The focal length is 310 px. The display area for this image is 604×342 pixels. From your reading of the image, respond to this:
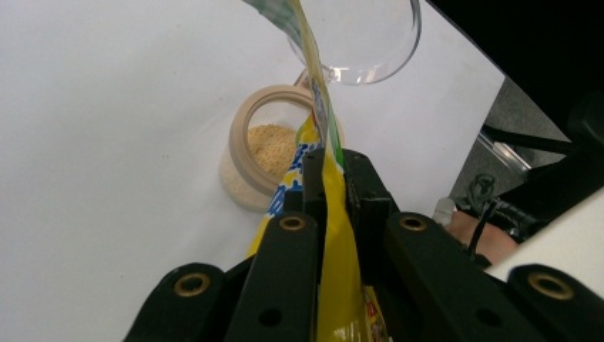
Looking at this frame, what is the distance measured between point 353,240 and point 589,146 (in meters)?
0.39

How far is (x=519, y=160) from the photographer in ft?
4.29

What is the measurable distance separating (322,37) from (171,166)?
16.5 cm

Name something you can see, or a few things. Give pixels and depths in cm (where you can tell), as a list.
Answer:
- jar [267,147]: 26.2 cm
- clear lid [366,43]

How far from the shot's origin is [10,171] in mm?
229

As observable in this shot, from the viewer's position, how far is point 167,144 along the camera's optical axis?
0.887 ft

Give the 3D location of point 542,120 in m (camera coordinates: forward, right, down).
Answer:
(1.385, 1.083, -0.230)

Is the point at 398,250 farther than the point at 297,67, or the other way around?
the point at 297,67

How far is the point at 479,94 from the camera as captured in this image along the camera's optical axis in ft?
1.35

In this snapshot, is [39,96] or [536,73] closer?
[39,96]

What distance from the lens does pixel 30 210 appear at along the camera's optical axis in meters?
0.23

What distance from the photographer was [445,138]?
0.38 meters

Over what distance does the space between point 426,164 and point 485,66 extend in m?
0.19

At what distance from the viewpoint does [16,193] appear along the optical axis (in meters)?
0.23

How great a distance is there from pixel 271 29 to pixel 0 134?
0.832ft

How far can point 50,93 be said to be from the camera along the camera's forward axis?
25.0cm

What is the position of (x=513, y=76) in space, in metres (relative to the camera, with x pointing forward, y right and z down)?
(1.173, 0.808, -0.364)

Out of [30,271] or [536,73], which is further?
[536,73]
